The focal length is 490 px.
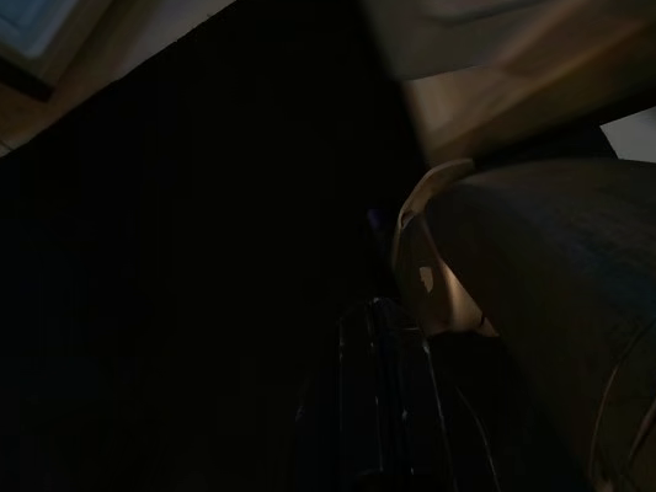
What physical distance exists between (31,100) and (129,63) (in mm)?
126

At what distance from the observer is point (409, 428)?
70 millimetres

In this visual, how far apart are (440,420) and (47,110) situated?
2.176ft

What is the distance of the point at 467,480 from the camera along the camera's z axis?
0.065 meters

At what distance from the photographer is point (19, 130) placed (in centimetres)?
59.5

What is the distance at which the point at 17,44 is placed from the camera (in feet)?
1.646

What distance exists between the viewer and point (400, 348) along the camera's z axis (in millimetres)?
83

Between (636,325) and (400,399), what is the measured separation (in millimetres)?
70

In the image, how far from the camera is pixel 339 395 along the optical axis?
0.077m

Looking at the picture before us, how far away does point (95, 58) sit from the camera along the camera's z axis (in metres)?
0.600

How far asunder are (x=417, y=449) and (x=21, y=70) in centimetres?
60.1

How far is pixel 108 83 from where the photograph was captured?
1.973 feet

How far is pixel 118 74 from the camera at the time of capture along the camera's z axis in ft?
1.974

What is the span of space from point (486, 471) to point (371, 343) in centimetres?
2.8

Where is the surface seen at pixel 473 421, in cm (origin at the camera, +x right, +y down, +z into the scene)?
(2.2, 2.6, 7.2)

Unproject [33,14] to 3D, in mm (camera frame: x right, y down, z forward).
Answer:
(-307, -242, 519)

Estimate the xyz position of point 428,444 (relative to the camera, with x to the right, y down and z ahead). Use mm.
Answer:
(14, 28, 68)

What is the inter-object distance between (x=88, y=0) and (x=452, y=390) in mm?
615
